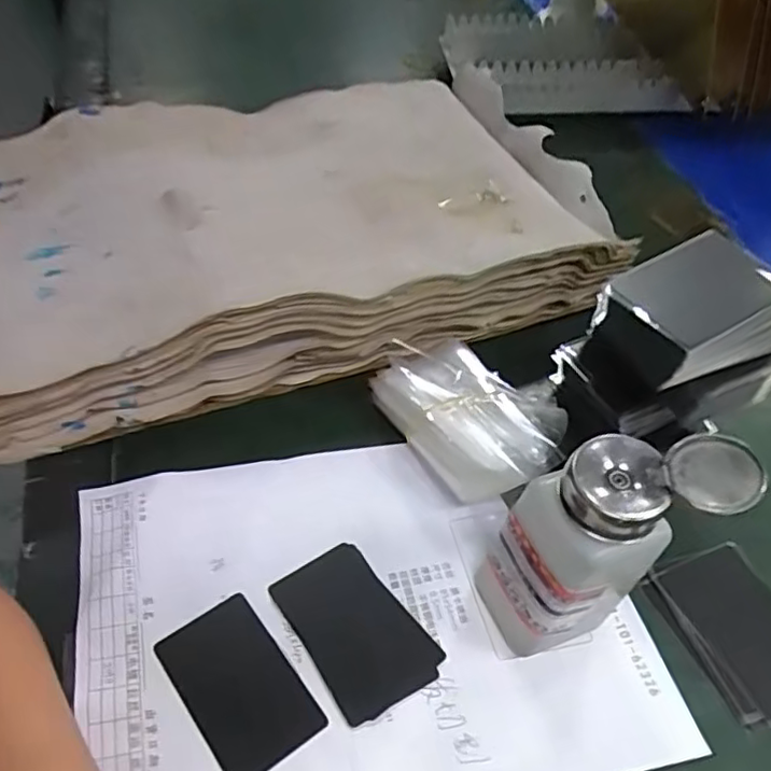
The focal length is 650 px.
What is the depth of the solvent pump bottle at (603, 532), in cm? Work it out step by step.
Endpoints: (498, 629), (740, 441)
Real span ≈ 14.2 cm
Span in pixels = √((740 - 498)² + (629 - 441)²) = 306 px
Depth = focal length · real span / span in pixels = 650 · 14.2 / 306 = 30.2 cm
